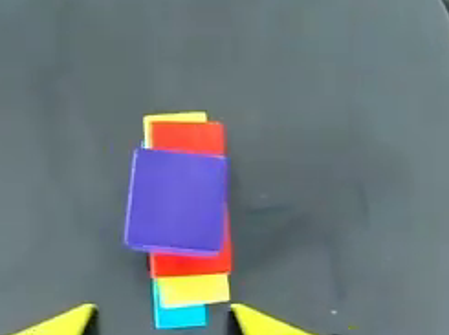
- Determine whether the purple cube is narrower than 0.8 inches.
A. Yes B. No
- B. No
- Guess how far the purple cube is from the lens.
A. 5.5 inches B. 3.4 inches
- A. 5.5 inches
